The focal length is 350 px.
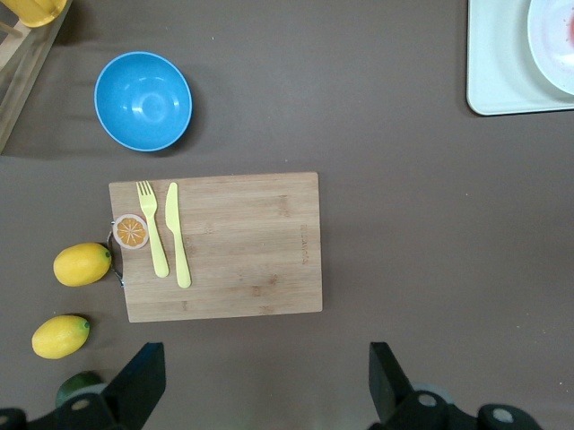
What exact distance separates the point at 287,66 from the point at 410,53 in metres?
0.193

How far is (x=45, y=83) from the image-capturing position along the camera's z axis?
52.7 centimetres

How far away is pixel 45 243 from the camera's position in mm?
570

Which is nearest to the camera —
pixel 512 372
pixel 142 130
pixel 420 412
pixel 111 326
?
pixel 420 412

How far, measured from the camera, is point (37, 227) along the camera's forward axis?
56.4 cm

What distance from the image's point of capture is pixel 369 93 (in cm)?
54.7

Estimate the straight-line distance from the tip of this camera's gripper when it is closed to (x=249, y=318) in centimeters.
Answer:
45.9

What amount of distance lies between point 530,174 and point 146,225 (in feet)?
2.099

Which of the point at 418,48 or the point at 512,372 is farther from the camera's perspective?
the point at 512,372

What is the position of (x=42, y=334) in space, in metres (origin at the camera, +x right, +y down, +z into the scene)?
(-0.388, 0.182, 0.540)

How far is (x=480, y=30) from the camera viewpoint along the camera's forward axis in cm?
53.4

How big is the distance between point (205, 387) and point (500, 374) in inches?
21.54

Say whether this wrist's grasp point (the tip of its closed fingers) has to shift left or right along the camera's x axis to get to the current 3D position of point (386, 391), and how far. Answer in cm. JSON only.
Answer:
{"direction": "right", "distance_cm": 4.4}

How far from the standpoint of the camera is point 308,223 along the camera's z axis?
1.868 ft

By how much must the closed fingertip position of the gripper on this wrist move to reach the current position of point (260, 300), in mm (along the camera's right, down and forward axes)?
(-39, 77, 426)

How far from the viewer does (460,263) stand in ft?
1.976

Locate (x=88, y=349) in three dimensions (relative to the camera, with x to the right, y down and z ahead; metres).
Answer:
(-0.354, 0.231, 0.606)

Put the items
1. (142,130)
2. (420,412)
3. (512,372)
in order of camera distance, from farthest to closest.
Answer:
(512,372) → (142,130) → (420,412)

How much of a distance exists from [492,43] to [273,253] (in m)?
0.479

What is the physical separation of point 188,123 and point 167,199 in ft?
0.424

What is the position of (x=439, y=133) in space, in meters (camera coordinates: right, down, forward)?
(0.242, -0.140, 0.562)

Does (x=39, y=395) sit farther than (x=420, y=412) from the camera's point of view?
Yes

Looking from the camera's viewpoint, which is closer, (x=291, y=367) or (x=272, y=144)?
(x=272, y=144)

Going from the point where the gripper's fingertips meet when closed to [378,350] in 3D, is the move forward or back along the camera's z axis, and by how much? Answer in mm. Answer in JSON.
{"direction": "back", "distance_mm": 25}

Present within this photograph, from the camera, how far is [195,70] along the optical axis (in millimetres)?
532

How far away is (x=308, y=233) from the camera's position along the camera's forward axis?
0.572 meters

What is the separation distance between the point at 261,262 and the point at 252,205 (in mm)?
96
